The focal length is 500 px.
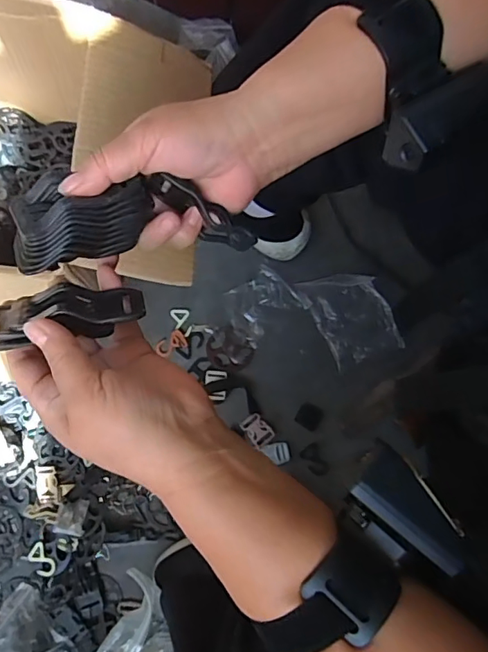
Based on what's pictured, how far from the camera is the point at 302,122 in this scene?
29.2cm

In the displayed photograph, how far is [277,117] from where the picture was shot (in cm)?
28.6

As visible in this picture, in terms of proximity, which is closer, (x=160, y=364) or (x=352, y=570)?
(x=352, y=570)

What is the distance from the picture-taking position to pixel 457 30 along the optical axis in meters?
0.298

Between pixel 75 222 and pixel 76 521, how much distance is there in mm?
507

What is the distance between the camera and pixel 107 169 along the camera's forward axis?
276mm

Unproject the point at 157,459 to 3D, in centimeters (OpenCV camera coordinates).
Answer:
(-4.2, 6.4, 23.5)

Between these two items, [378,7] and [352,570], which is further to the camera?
[378,7]

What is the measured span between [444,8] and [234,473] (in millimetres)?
273

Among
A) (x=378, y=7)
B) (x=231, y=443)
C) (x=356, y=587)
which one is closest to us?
(x=356, y=587)

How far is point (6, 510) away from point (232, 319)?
0.412 meters

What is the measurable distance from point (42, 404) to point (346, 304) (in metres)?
0.578

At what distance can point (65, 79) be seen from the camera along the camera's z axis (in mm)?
650

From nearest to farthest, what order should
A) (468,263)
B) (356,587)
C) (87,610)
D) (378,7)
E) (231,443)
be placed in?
(356,587) → (231,443) → (378,7) → (468,263) → (87,610)

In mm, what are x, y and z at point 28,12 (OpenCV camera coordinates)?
(-235, -337, 556)

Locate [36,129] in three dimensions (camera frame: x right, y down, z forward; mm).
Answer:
(-295, -273, 713)

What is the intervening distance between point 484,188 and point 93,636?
2.200 ft

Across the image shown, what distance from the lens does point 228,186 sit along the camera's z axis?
297 mm

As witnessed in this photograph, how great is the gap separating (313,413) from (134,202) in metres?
0.507

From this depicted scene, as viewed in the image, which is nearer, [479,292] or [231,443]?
[231,443]

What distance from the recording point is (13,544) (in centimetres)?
64.9

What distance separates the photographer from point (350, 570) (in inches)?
8.93

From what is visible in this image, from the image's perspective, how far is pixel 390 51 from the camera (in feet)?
0.939
